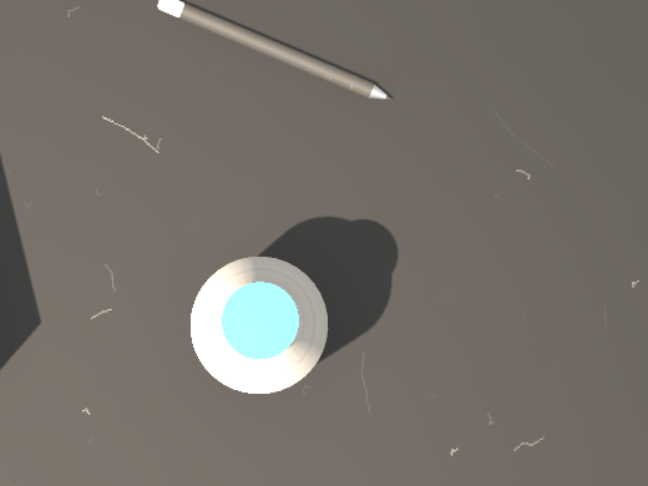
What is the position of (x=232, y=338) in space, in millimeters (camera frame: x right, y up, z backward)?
(-36, -37, -519)

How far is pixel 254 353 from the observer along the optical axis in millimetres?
519

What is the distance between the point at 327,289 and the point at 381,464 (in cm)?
9.1

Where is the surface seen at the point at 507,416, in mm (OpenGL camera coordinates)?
(93, -88, -670)

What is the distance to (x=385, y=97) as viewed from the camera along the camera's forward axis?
0.68 meters

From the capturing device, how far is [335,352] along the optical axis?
2.192 ft

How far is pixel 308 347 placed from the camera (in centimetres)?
55.3

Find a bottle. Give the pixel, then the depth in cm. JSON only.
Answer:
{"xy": [259, 324], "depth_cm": 52.1}

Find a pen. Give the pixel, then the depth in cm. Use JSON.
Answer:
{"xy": [271, 47], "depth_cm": 67.3}

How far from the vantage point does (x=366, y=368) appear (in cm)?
66.8

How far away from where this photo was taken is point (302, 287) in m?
0.56

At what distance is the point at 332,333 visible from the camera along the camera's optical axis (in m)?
0.67

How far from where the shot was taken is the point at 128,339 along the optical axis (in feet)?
2.18
